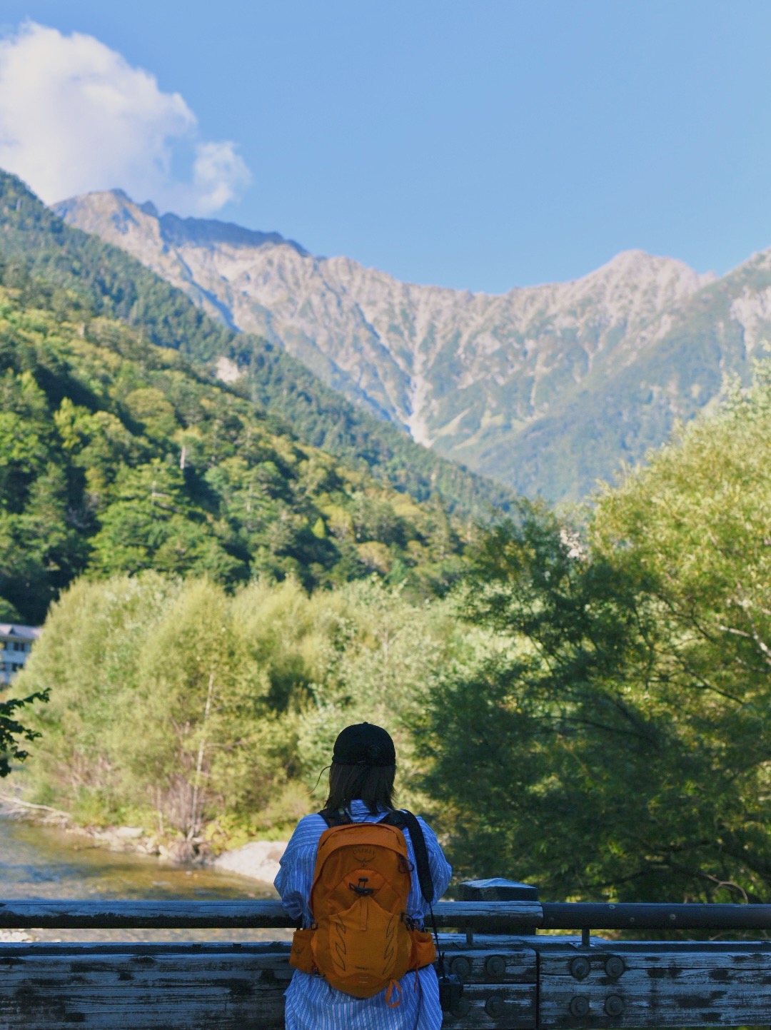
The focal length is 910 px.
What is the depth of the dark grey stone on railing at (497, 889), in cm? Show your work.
Edges: (457, 889), (537, 889)
Real size ≈ 29.3 cm
Apparent size = 537 - 457 = 80 px
Depth = focal length * real size / apparent size = 910 * 29.3 / 80 = 333.3 cm
